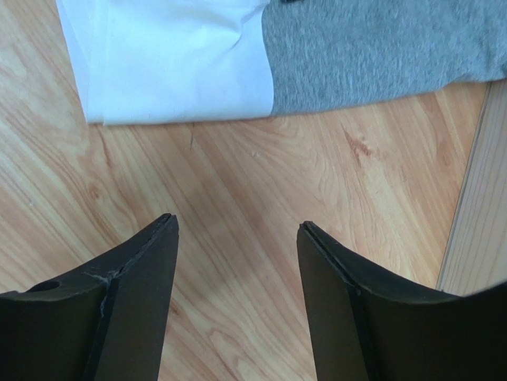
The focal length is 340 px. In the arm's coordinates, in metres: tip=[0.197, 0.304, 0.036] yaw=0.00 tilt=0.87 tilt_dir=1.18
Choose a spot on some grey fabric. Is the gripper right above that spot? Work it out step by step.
Grey fabric: at (360, 52)
Spot straight below the gripper: (219, 219)
Error right in the image ≈ 0.069 m
Error up in the image ≈ 0.083 m
Image right, in the arm's axes = (cos(yaw), sin(yaw)) = (cos(0.00), sin(0.00)) = (1.000, 0.000)
Image up, in the arm's axes = (-sin(yaw), cos(yaw)) = (0.000, 1.000)
Move = error right × image right + error up × image up = 0.069 × (1.000, 0.000) + 0.083 × (0.000, 1.000) = (0.069, 0.083) m
Target = tip + move = (0.197, 0.304) + (0.069, 0.083) = (0.266, 0.387) m
Distance to move = √(0.069² + 0.083²) = 0.108 m
Lined up (within 0.02 m)? 0.108 ≥ 0.02, so no
